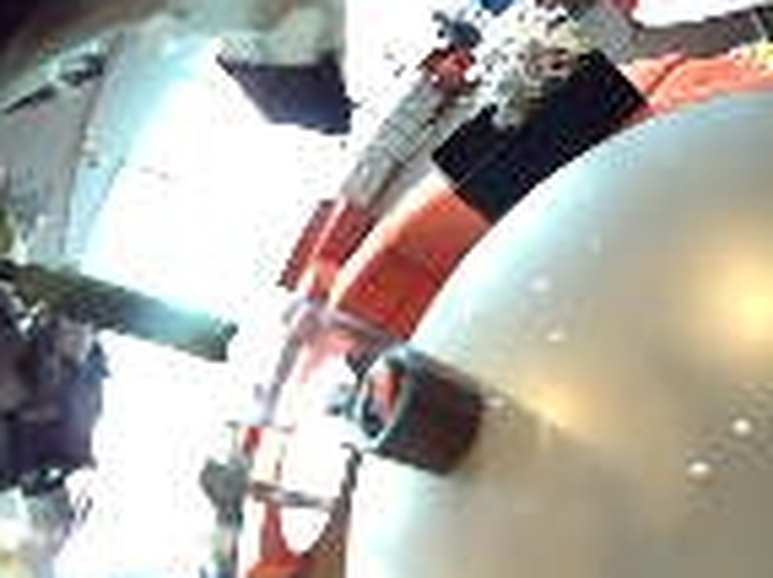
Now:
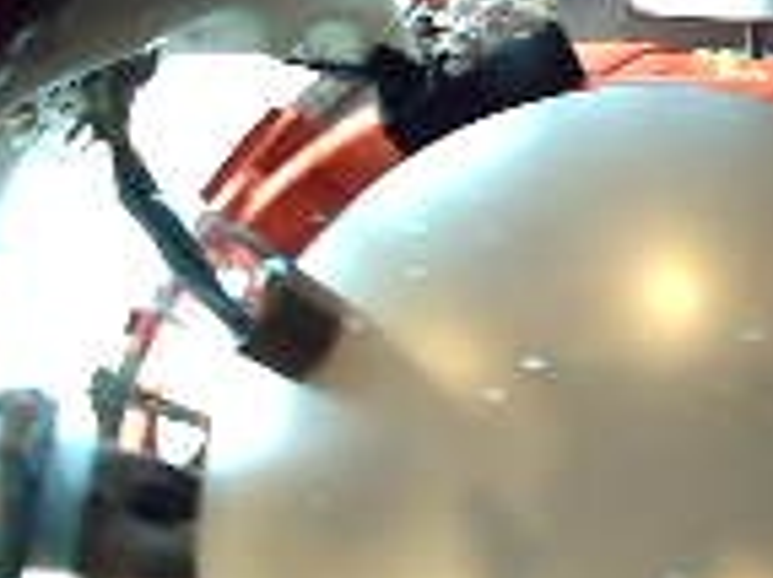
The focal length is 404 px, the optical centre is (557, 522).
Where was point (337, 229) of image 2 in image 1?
[444, 302]
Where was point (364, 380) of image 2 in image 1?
[519, 459]
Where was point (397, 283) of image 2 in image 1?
[533, 350]
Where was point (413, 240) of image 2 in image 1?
[532, 300]
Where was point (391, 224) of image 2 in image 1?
[503, 286]
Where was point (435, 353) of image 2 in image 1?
[604, 424]
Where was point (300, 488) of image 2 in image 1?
out of view
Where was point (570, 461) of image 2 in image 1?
out of view
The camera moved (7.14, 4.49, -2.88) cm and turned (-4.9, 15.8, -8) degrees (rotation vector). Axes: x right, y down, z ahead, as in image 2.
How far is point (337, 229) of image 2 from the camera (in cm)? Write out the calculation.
Same point in image 1: (444, 302)
Lens distortion: too large to triangulate
Estimated depth ≈ 44.5 cm
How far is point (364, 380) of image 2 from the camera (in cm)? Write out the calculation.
Same point in image 1: (519, 459)
Lens distortion: too large to triangulate
Estimated depth ≈ 36.0 cm
